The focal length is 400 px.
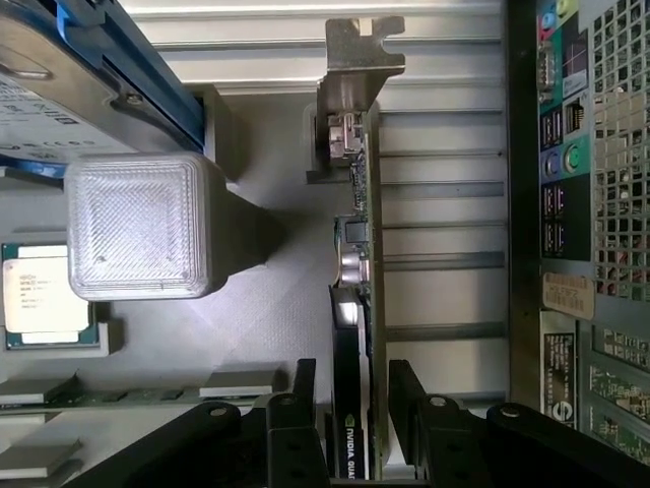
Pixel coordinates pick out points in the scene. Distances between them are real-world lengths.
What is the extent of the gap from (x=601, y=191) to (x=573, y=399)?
4.38 inches

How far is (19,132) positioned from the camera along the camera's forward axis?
150 millimetres

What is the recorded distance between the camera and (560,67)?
7.08 inches

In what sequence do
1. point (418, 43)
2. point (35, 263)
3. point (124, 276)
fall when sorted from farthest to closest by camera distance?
point (418, 43)
point (35, 263)
point (124, 276)

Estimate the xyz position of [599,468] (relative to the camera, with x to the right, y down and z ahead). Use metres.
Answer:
(0.055, 0.044, 0.080)

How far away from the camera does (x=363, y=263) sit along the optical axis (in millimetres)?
142

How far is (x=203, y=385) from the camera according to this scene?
0.196 m

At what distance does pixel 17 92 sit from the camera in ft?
0.377

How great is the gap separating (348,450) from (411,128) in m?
0.162

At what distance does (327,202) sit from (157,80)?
106 millimetres

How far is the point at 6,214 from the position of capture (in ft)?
0.692

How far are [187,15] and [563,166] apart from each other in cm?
20.8

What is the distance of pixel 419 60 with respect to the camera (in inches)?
8.61

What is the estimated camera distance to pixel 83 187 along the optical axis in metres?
0.076

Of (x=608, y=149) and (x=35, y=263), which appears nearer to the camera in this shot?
(x=608, y=149)

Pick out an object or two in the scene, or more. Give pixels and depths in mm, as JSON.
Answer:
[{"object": "gpu", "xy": [353, 306], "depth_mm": 144}, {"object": "processor chip", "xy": [47, 296], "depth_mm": 198}, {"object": "ribbed white block", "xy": [137, 223], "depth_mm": 76}]

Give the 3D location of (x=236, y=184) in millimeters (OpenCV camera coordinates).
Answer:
(-47, -33, 211)

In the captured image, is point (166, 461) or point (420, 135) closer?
point (166, 461)
